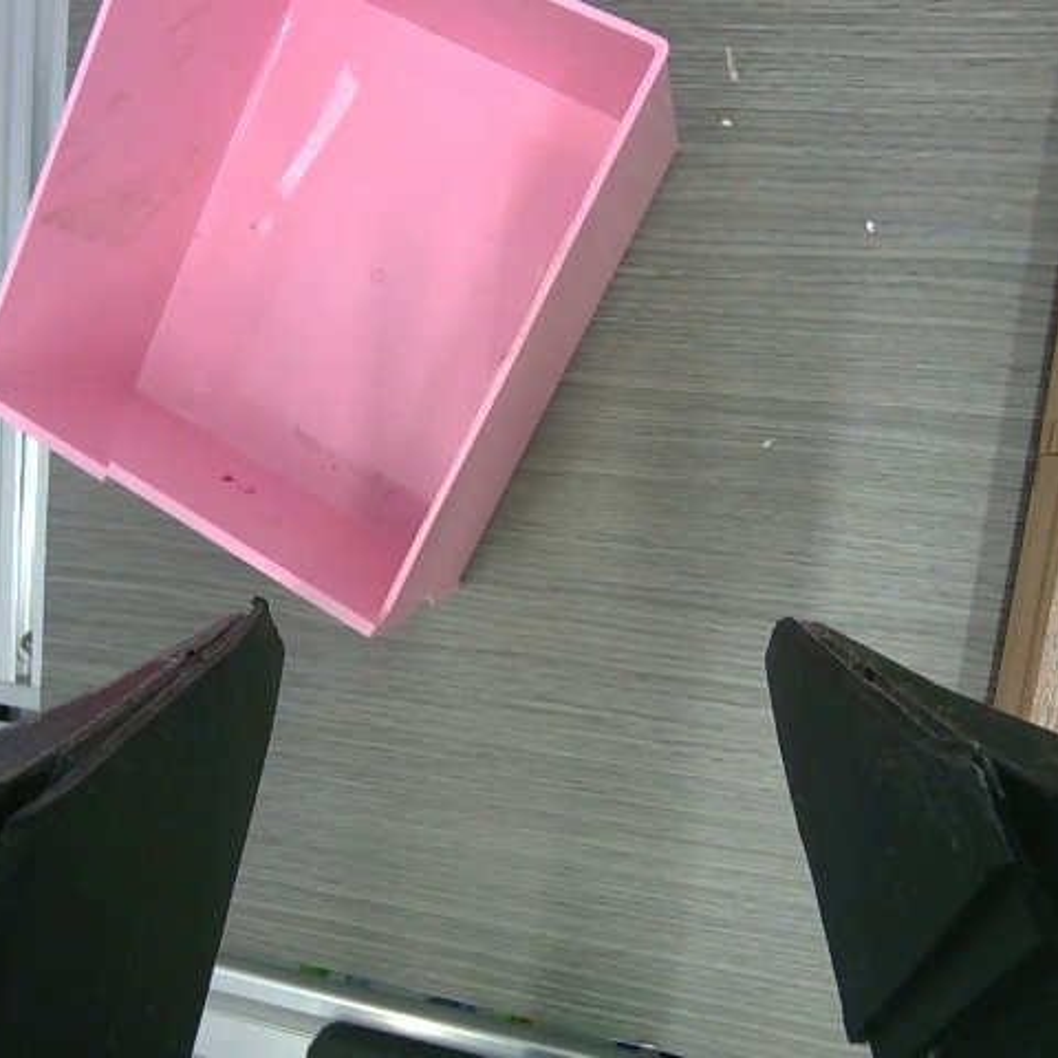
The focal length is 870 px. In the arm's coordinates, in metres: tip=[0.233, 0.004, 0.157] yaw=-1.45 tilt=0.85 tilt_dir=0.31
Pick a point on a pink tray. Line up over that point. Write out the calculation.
Pink tray: pixel (329, 230)
Going straight down, the gripper lands at: (625, 567)
Gap right in the picture ≈ -0.101 m
Gap up in the picture ≈ 0.116 m
Picture right, in the arm's axes = (cos(yaw), sin(yaw)) = (cos(-1.45), sin(-1.45)) = (0.121, -0.993)
Picture up, in the arm's axes = (-sin(yaw), cos(yaw)) = (0.993, 0.121)
Move = gap right × picture right + gap up × picture up = -0.101 × (0.121, -0.993) + 0.116 × (0.993, 0.121) = (0.103, 0.114) m
New position = tip + move = (0.233, 0.004) + (0.103, 0.114) = (0.336, 0.118) m
Distance to move = √(0.103² + 0.114²) = 0.154 m
Lined up to begin with (within 0.02 m)? 0.154 ≥ 0.02, so no
